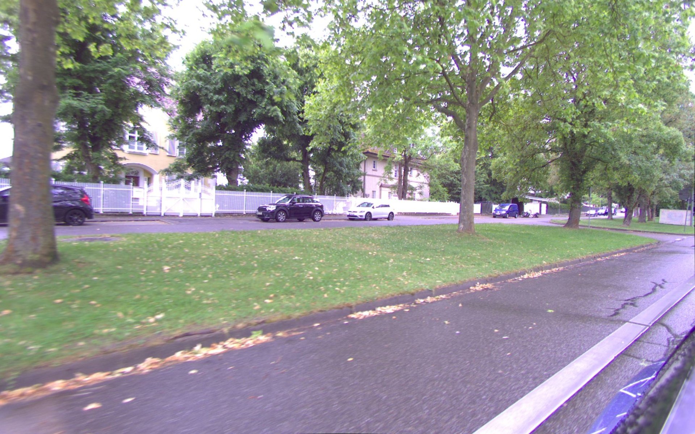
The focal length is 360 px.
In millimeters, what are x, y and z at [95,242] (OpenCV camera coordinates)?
(-5304, 605, 7697)

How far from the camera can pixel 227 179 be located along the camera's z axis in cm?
2523

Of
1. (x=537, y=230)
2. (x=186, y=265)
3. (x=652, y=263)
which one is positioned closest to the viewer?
(x=186, y=265)

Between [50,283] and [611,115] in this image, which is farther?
[611,115]

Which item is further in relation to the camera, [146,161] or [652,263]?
[146,161]

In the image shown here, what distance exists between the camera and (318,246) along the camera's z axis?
10.2 m

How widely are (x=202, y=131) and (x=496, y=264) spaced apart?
837 inches

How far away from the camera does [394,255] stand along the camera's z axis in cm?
962

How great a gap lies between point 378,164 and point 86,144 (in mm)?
31888

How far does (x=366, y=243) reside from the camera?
36.5 ft

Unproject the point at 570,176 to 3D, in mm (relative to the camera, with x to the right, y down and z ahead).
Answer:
(14770, -2291, 23285)

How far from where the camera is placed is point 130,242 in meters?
7.96

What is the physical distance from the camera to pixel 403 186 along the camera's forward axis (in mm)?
39102

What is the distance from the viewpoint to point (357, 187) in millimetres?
38780

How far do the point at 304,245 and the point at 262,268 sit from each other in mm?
3008

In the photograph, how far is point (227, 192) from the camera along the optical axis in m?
23.6

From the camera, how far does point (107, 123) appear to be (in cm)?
1873

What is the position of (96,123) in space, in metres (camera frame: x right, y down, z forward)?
(-13.40, -4.69, 19.54)

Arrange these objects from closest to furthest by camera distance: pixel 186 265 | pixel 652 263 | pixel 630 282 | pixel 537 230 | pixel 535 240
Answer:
pixel 186 265, pixel 630 282, pixel 652 263, pixel 535 240, pixel 537 230

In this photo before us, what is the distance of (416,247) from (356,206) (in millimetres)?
15284

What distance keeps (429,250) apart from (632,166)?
16768 mm

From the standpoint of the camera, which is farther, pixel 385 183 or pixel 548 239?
pixel 385 183

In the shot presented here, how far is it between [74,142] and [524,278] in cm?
2393
